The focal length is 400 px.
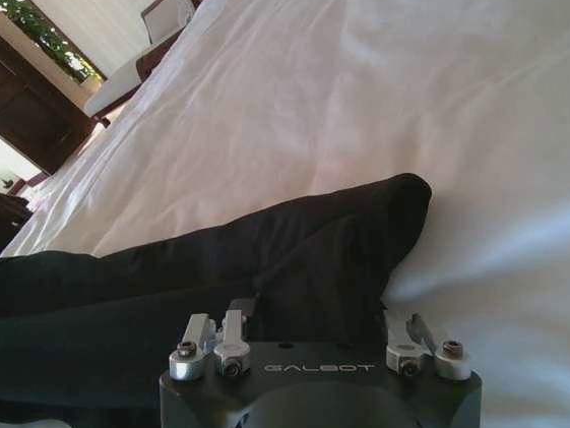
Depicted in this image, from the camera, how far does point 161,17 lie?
3501mm

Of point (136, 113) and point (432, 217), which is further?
point (136, 113)

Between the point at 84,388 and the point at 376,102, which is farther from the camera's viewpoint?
the point at 376,102

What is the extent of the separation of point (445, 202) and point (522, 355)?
86 mm

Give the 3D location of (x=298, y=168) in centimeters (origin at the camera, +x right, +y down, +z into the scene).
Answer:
(1.1, -3.8, 33.3)

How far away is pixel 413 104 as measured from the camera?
29.4cm

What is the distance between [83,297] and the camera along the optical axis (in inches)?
13.47

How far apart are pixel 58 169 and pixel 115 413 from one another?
504.9 cm

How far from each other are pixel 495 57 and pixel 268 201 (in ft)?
0.639

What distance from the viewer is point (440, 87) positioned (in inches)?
11.35

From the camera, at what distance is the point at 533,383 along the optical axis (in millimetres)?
141

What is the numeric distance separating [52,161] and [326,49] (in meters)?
4.965

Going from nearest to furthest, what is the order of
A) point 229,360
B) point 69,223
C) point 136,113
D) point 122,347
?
point 229,360
point 122,347
point 69,223
point 136,113

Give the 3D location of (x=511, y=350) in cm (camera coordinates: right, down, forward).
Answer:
(8.8, 5.3, 15.2)

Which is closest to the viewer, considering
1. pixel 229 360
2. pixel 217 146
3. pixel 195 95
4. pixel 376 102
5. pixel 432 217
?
pixel 229 360

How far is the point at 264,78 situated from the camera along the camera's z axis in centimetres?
49.5

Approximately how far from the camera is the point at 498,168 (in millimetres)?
206

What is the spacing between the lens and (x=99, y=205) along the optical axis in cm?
52.9

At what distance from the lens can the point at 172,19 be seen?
11.379 feet

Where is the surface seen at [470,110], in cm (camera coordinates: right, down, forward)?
(11.8, -6.6, 25.1)

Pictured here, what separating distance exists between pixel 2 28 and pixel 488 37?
561.1 centimetres

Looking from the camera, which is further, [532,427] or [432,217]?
[432,217]

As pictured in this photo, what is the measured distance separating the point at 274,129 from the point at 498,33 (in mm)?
206
